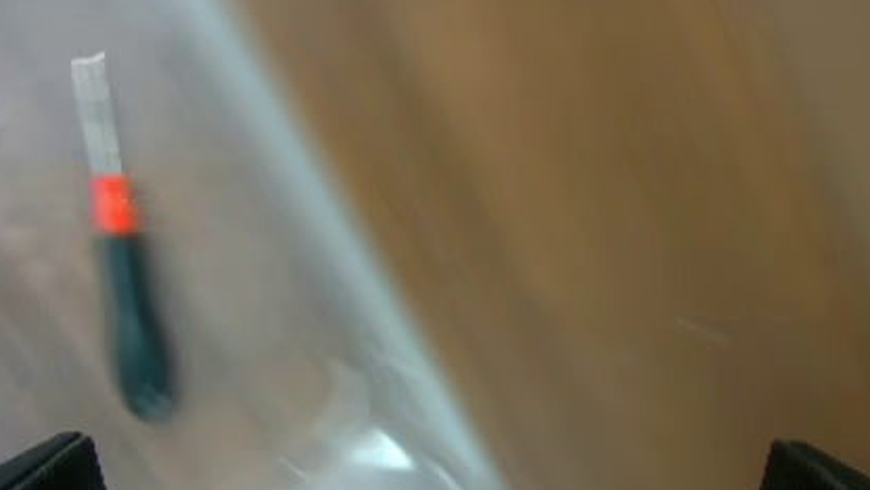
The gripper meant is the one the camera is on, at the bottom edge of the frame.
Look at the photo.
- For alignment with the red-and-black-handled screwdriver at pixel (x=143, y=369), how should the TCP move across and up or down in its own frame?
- 0.121 metres to the left, 0.101 metres down
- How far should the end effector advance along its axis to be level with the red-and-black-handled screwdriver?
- ~0.157 metres
